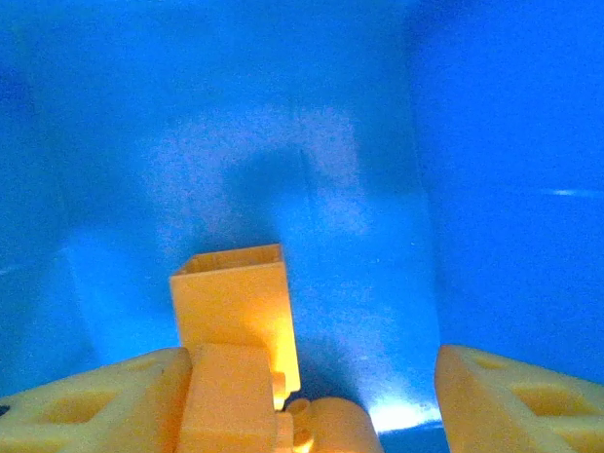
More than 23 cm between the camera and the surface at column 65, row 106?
No
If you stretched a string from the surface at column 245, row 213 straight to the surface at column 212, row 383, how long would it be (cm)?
6.1 cm
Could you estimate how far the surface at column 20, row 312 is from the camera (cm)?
10.8 cm
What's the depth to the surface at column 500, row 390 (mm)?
66 mm
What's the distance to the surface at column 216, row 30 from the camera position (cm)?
12.6 cm
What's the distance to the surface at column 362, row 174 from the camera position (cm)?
13.6 cm
